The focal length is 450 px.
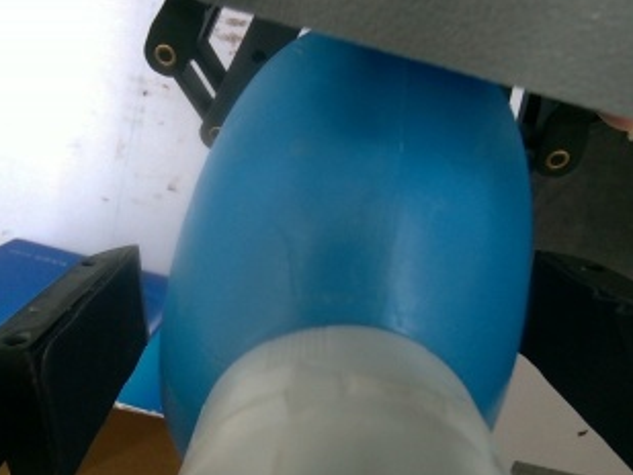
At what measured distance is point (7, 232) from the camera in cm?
36.5

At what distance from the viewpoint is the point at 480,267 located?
7.3cm

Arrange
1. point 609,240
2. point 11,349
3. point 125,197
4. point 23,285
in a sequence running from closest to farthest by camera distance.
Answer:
point 11,349, point 23,285, point 125,197, point 609,240

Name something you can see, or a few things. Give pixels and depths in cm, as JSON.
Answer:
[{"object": "bulb", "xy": [355, 197], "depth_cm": 6.9}]

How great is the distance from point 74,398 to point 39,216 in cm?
35.6

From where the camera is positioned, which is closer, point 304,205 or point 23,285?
point 304,205

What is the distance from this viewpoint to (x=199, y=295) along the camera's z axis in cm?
7.3

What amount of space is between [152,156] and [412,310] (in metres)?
0.33

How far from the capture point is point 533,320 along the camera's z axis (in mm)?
95

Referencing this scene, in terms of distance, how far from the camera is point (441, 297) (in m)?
0.07

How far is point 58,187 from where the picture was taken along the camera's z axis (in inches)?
13.96

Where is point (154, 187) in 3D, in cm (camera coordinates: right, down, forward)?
(-13.4, -4.1, 35.8)

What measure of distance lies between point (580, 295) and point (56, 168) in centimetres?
37.9

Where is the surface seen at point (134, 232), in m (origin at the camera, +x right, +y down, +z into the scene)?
(-0.156, -0.004, 0.370)

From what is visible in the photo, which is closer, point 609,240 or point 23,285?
point 23,285

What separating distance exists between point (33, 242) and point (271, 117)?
1.236ft

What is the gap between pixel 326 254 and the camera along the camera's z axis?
67mm

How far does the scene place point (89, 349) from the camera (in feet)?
0.24
